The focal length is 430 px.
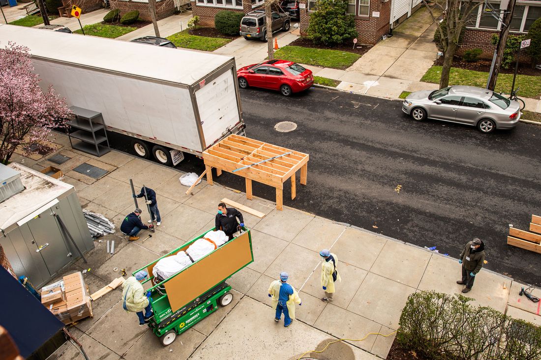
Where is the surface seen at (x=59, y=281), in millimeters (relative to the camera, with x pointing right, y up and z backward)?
(-5329, -2556, -10883)

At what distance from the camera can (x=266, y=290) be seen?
1063cm

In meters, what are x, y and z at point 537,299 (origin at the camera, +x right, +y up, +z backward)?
(6.19, -2.78, -9.99)

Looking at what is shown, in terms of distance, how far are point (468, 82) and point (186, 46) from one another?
57.7 feet

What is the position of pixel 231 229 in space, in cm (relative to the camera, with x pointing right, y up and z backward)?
(-98, -123, -1078)

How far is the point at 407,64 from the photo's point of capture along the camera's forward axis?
2409cm

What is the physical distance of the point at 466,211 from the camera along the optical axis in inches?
517

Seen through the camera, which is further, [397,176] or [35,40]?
[35,40]

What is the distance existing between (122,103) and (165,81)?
2.57 meters

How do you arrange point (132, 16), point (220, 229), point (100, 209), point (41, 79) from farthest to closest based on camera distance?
1. point (132, 16)
2. point (41, 79)
3. point (100, 209)
4. point (220, 229)

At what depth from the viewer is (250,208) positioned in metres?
13.6

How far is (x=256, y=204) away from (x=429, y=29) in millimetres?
21998

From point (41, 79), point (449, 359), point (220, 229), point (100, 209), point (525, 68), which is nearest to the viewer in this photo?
point (449, 359)

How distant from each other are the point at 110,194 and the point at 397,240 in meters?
9.41

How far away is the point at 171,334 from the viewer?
9.32 meters

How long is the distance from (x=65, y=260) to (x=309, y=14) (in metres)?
22.4

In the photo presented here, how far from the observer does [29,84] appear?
1388 centimetres

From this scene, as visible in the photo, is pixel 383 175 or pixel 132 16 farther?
pixel 132 16

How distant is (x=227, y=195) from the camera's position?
1443cm

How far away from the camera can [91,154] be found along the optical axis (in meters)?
17.1

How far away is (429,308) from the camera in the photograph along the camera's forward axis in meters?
8.14

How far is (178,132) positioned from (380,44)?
17285 millimetres

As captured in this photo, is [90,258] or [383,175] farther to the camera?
[383,175]
